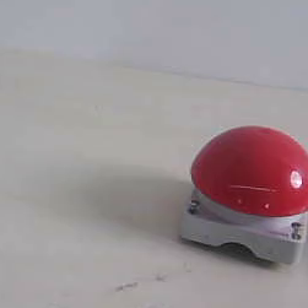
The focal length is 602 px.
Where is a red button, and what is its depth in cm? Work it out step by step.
Location: (254, 189)
Edge pixels: (238, 244), (269, 128)
Size in the image = sqrt((269 - 238)^2 + (244 - 128)^2) = 120 px
Physical size ≈ 8.8 cm
Depth = focal length * physical size / size in the image = 602 * 8.8 / 120 = 44.1 cm
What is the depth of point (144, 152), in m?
0.535
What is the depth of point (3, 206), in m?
0.444
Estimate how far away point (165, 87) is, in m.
0.657
